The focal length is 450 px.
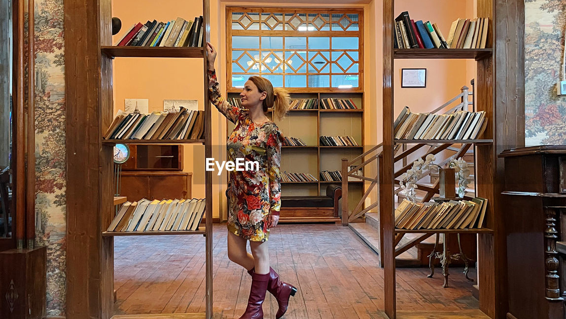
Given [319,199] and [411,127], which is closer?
[411,127]

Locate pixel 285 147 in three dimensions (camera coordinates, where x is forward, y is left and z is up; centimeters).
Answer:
(809, -4, 21)

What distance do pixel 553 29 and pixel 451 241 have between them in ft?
6.94

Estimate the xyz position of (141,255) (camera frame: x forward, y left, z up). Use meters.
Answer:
(4.98, 1.57, -1.07)

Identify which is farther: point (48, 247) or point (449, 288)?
point (449, 288)

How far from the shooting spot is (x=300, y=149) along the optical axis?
8.12 meters

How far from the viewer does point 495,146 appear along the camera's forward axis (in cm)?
279

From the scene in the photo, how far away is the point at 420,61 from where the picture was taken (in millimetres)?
7681

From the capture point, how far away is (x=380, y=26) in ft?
24.2

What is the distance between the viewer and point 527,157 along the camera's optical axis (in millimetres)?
2446

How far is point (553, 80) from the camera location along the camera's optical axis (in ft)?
9.33

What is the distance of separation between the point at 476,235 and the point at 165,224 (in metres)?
2.84

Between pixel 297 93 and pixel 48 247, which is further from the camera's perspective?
pixel 297 93

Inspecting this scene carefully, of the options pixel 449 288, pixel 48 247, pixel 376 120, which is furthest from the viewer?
pixel 376 120

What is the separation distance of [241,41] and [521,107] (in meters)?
5.84

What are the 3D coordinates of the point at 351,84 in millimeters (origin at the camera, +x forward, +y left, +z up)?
(8096, -1240, 1364)

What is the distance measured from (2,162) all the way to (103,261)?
85cm

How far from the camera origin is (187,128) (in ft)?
9.16

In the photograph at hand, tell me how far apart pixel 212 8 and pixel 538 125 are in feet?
18.8

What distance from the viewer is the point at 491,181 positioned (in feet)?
9.32

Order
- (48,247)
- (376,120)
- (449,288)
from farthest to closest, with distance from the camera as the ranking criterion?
(376,120) → (449,288) → (48,247)

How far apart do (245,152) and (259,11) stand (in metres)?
5.85

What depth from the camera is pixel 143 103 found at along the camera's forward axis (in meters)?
7.49
